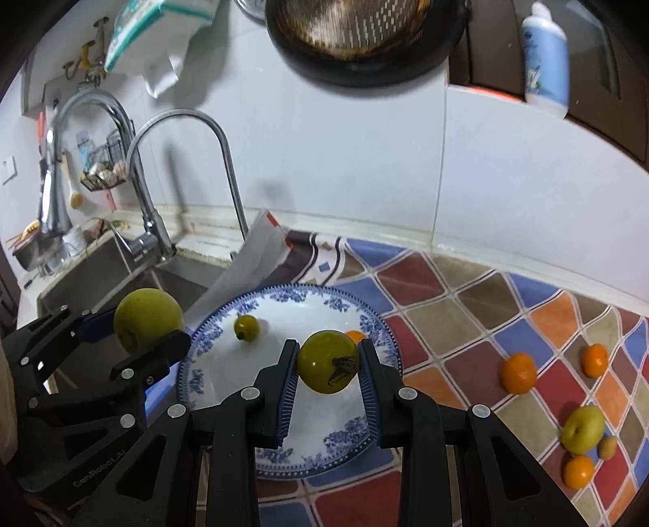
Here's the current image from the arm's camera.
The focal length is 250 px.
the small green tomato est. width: 29 millimetres
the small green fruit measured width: 28 millimetres
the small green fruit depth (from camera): 246 millimetres
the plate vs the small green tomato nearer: the small green tomato
